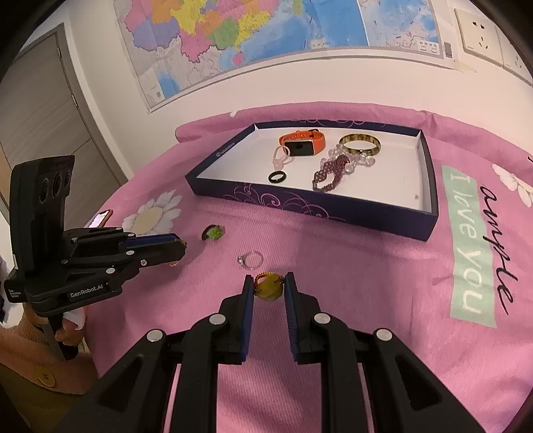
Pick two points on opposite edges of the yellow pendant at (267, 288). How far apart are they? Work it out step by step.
True size ≈ 1.9 cm
Edges: (267, 301), (269, 271)
Size in pixels = √((269 − 267)² + (301 − 271)²) = 30 px
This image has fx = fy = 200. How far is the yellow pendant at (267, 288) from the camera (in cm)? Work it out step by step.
Depth = focal length × true size / size in pixels = 200 × 1.9 / 30 = 12.7 cm
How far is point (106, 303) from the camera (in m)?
0.179
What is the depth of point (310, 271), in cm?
15.1
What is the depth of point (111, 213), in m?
0.348
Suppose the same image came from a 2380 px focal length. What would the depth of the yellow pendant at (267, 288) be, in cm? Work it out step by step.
Depth = focal length × true size / size in pixels = 2380 × 1.9 / 30 = 150.7 cm
